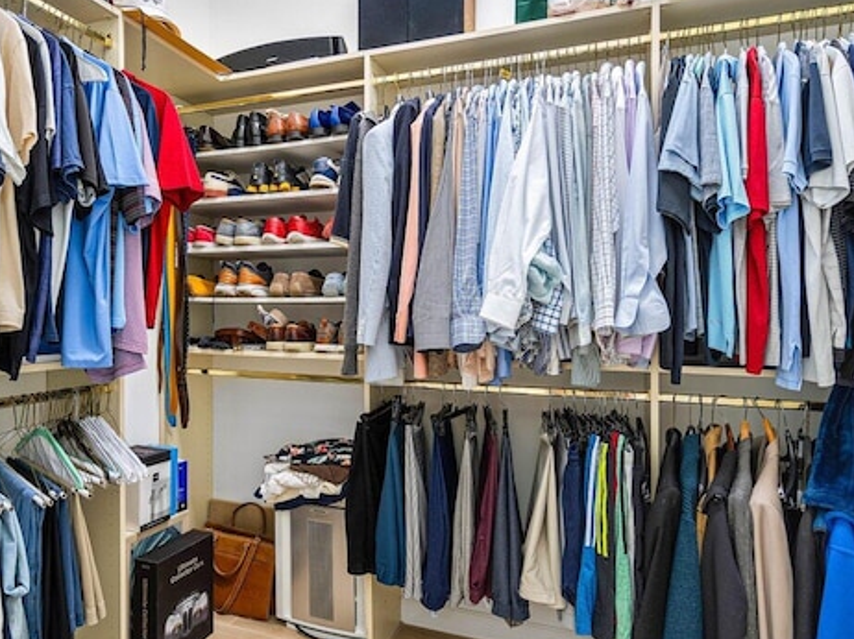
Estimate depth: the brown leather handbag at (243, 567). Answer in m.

About 2.385 m from the camera.

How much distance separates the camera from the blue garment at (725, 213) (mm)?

The depth is 1568 mm.

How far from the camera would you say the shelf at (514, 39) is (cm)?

Roughly 199.7 cm from the viewpoint.

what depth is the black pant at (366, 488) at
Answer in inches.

Around 79.5 in.

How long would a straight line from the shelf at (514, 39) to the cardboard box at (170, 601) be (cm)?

It's about 188.8 cm.

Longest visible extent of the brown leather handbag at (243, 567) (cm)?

36.8 cm end to end.

